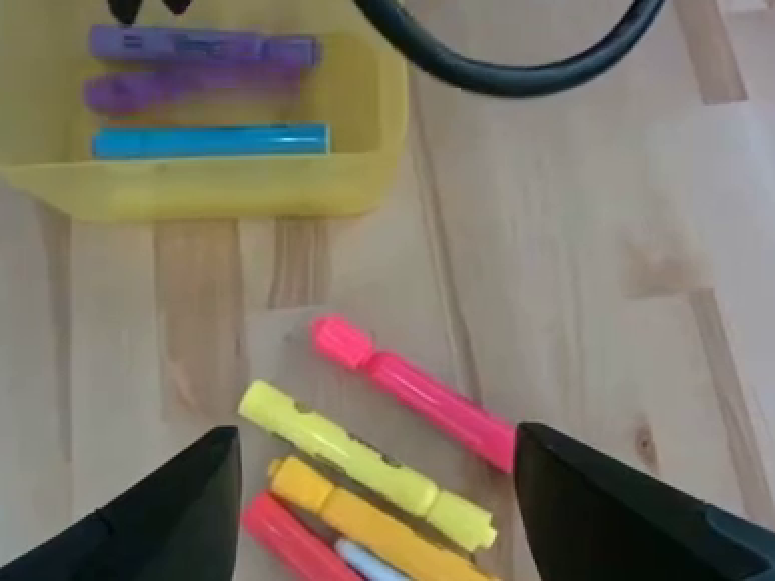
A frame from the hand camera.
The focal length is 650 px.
Prompt: do i go right to grab the pink marker at pixel <413, 395>?
Response: Yes.

Prompt: What is the remaining forward travel for the fingers to reach the pink marker at pixel <413, 395>?
Response: Approximately 163 mm.

